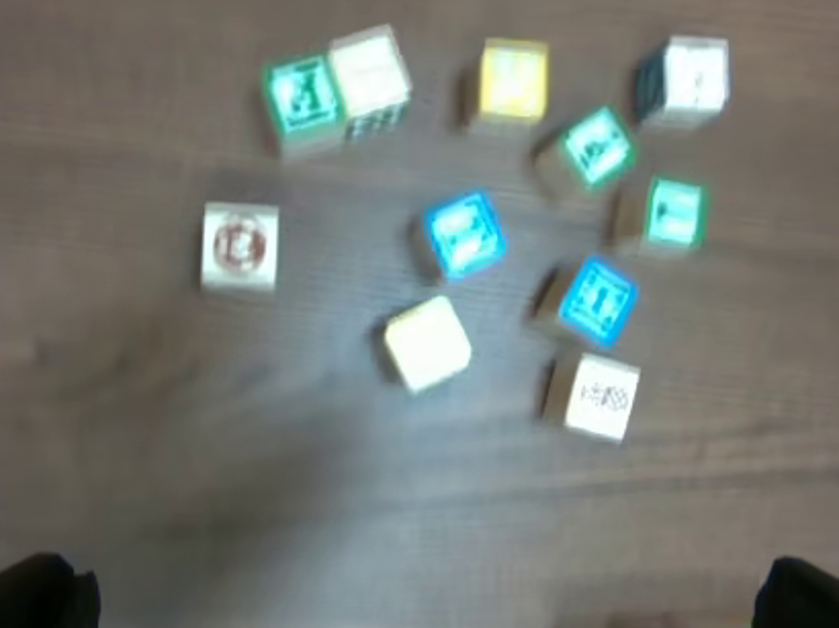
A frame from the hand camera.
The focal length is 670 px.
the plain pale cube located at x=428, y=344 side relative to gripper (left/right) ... right
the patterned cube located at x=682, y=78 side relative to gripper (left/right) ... right
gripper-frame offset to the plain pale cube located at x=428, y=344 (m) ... right 0.012 / down 0.050 / forward 0.193
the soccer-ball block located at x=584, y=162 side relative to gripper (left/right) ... right
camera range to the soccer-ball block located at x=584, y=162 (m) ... 0.305
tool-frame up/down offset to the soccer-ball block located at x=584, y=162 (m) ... up 0.019
